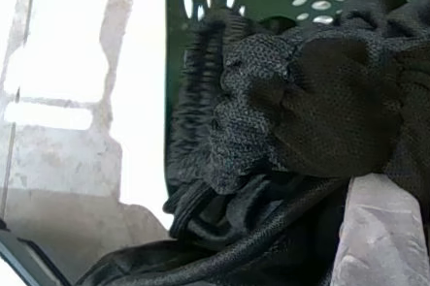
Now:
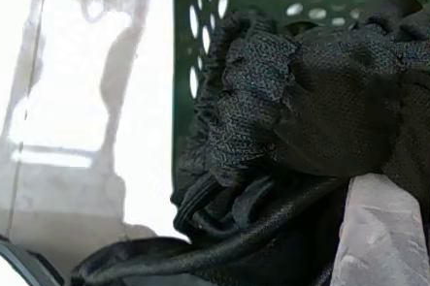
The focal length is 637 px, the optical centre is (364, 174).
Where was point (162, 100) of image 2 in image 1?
[159, 76]
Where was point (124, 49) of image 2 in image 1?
[120, 23]
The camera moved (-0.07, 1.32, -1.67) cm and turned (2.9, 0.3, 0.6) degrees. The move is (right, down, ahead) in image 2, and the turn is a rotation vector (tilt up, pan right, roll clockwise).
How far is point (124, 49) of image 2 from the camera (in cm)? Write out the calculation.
Same point in image 1: (120, 23)
Lens distortion: small
Corrected for the turn = (120, 23) rotated by (-2.9, -0.3, -0.6) degrees = (117, 59)
Parallax in y = 59 - 49 = 10 px
Pixels from centre = 59 - 174 = -115 px
Depth = (focal length * move down - pixels from centre * move ahead) / parallax = (637 * 1.32 - (-115) * (-1.67)) / 10 = (840.84 - 192.05) / 10 = 648.79 / 10 = 64.9 cm
